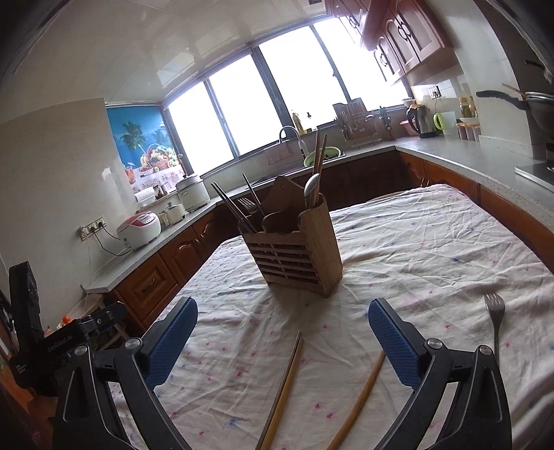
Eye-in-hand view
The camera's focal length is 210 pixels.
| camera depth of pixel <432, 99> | 110.6 cm |
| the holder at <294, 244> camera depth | 29.9 cm |
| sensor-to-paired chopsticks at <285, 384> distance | 20.1 cm |
